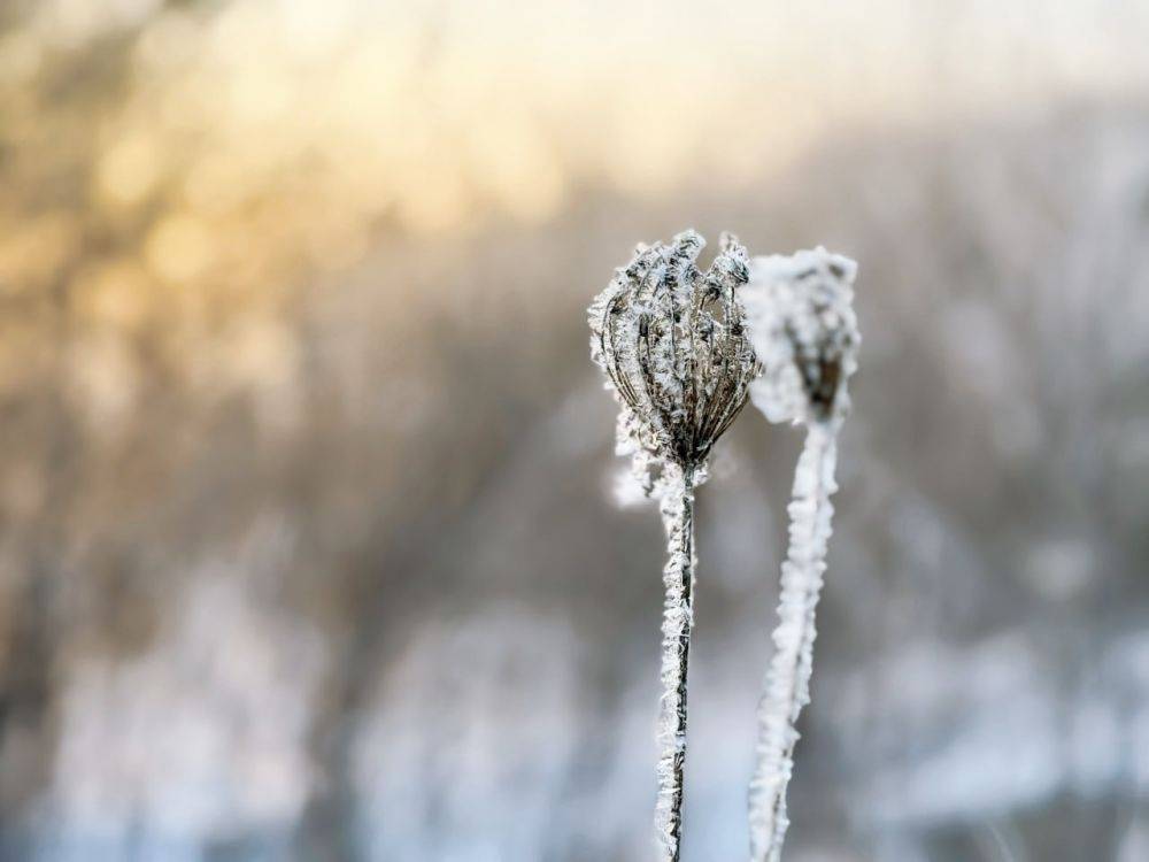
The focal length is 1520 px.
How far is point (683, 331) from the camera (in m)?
0.26
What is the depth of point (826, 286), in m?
0.22
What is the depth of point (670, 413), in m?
0.26
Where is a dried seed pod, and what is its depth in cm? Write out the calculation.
Position in the image: (677, 346)
Edge pixels: (675, 238), (679, 466)
Span in pixels = √((679 − 675)² + (466 − 238)²) = 228 px
Real span ≈ 4.0 cm
Depth = focal length × real span / span in pixels = 1520 × 4.0 / 228 = 26.7 cm
